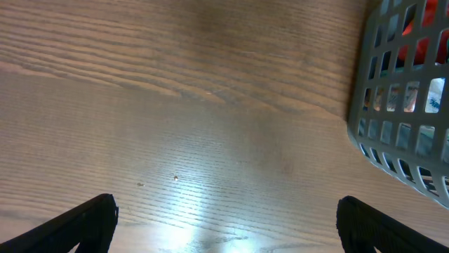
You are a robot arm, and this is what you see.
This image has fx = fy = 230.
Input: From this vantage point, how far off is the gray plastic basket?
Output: The gray plastic basket sits about 20.1 cm away.
